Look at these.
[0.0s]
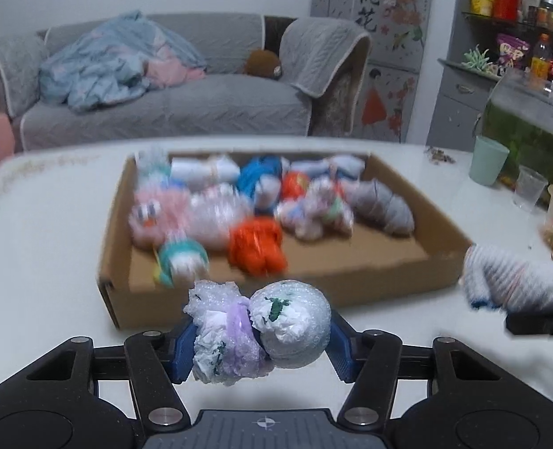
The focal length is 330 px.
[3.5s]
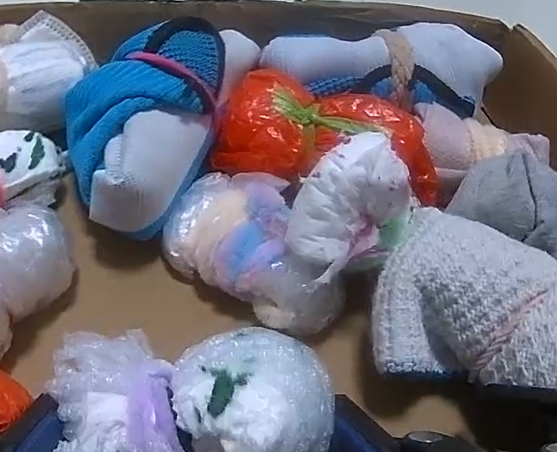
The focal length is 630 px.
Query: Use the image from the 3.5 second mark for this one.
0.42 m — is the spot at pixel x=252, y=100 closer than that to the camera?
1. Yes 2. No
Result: 1
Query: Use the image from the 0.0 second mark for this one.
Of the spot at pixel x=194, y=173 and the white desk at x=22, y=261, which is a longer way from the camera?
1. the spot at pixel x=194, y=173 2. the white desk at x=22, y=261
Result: 1
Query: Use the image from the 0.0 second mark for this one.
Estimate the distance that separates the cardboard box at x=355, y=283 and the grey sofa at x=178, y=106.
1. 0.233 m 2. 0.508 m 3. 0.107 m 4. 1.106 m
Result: 4
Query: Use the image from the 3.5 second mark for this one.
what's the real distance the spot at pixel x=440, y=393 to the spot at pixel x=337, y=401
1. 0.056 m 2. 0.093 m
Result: 1
